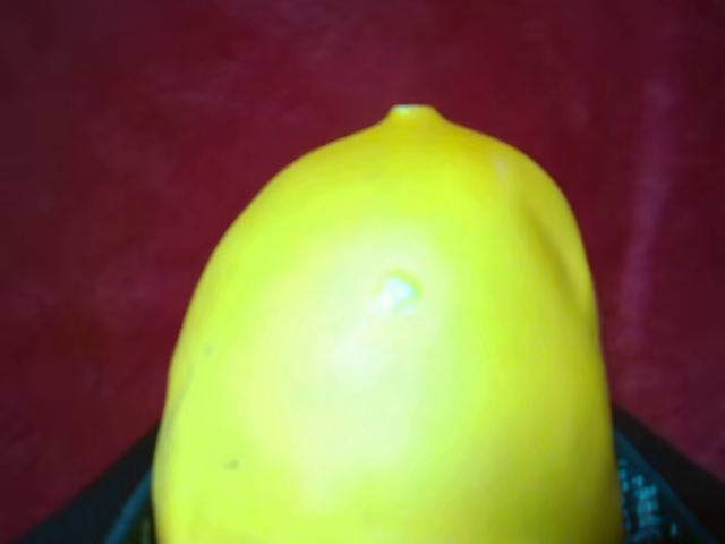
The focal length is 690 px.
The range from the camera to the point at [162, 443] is 83 mm.
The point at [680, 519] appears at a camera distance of 75 mm.
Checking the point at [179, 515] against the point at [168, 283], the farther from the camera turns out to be the point at [168, 283].
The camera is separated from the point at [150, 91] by 233 mm.
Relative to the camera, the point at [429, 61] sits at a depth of 222 mm.
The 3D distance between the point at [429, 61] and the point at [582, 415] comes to 164 mm.
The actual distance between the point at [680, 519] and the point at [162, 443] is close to 59 mm.
